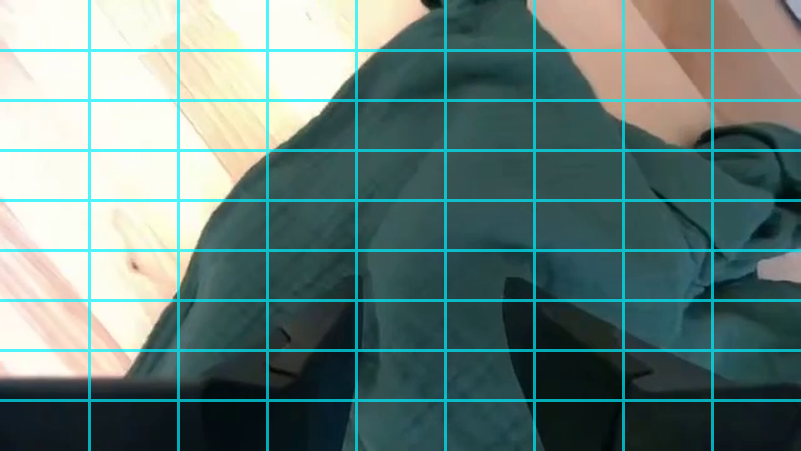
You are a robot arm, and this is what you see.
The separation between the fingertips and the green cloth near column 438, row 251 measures 4 cm.
